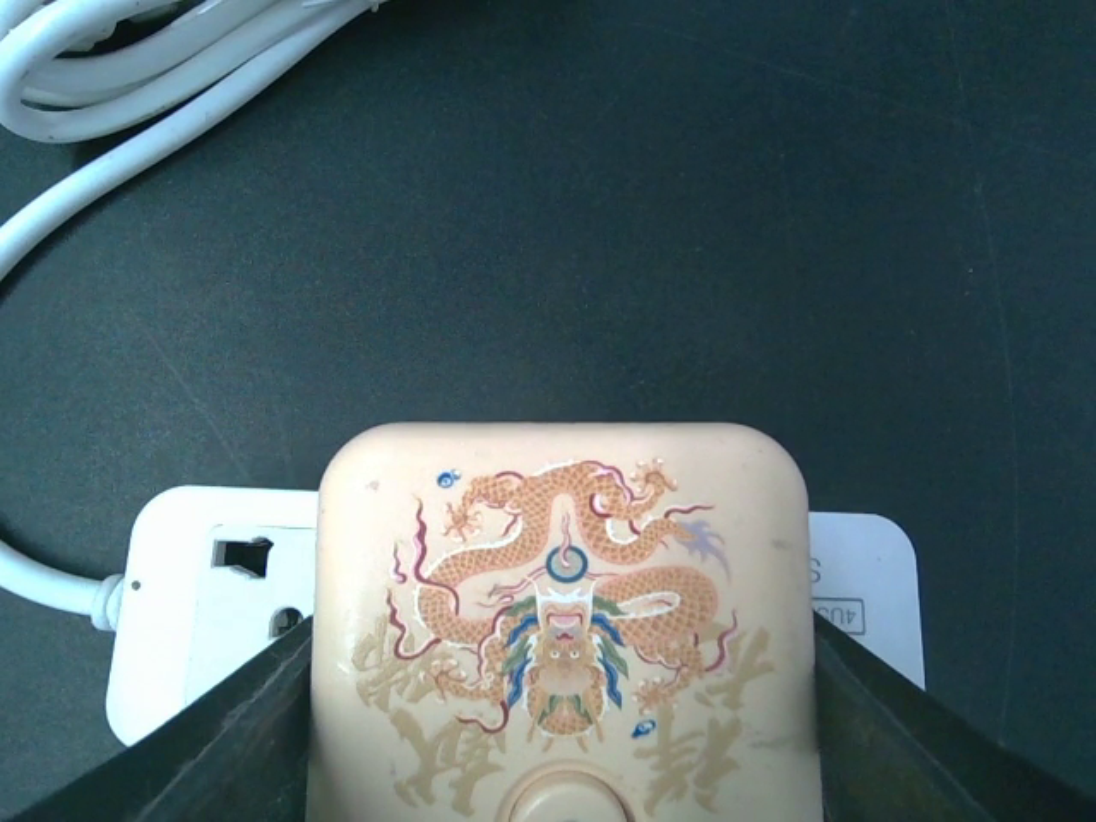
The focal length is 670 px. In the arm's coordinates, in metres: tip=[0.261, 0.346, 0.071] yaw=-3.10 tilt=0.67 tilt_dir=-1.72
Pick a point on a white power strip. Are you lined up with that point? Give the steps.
White power strip: at (197, 625)
Going straight down, the gripper lands at: (560, 646)
Gap right in the picture ≈ -0.064 m
Gap up in the picture ≈ -0.001 m
Picture right, in the arm's axes = (cos(yaw), sin(yaw)) = (cos(-3.10), sin(-3.10)) = (-0.999, -0.042)
Picture up, in the arm's axes = (-sin(yaw), cos(yaw)) = (0.042, -0.999)
Move = gap right × picture right + gap up × picture up = -0.064 × (-0.999, -0.042) + (-0.001) × (0.042, -0.999) = (0.064, 0.004) m
Goal = tip + move = (0.261, 0.346) + (0.064, 0.004) = (0.325, 0.350) m
Length of the move = √(0.064² + 0.004²) = 0.064 m
Lined up (within 0.02 m)? 0.064 ≥ 0.02, so no
